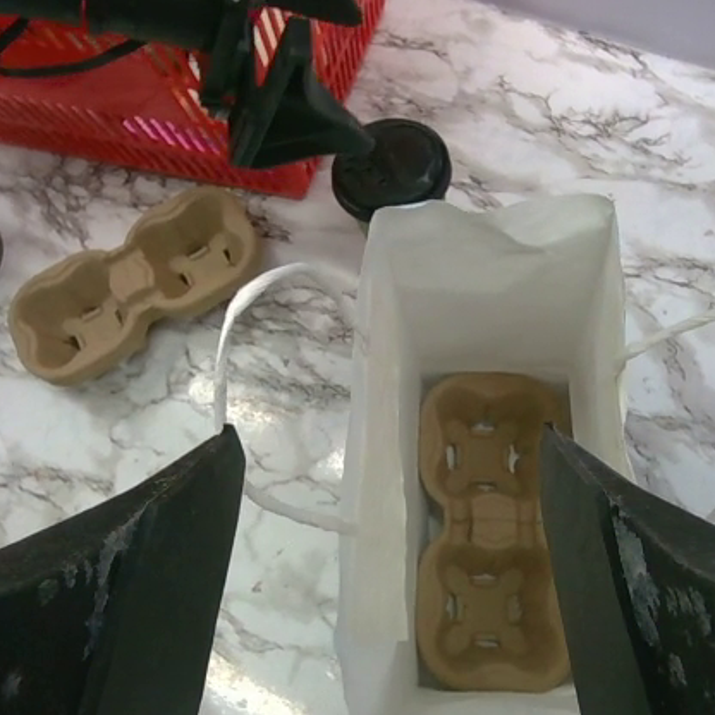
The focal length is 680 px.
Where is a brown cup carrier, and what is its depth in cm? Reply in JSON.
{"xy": [81, 315], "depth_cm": 59.6}
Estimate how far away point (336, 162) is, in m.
0.50
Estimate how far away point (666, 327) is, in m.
0.55
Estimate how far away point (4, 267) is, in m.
0.65
